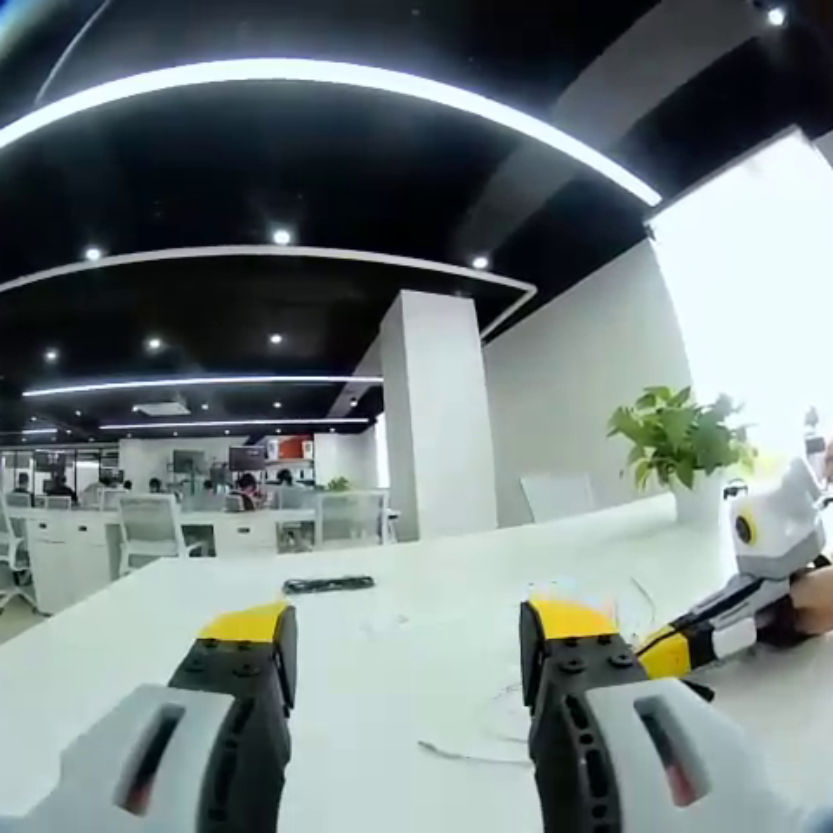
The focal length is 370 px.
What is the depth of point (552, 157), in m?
1.649
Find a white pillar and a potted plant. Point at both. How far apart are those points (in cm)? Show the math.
White pillar: pixel (431, 356), depth ≈ 305.9 cm
Potted plant: pixel (682, 438), depth ≈ 64.9 cm
Gap across the image ≈ 79.0 cm
Depth gap = 305.9 - 64.9 = 241.0 cm
Total distance = sqrt(gap across the image^2 + depth gap^2) = sqrt(79.0^2 + 241.0^2) = 253.6 cm
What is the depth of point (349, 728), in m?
0.178
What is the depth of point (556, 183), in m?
1.863
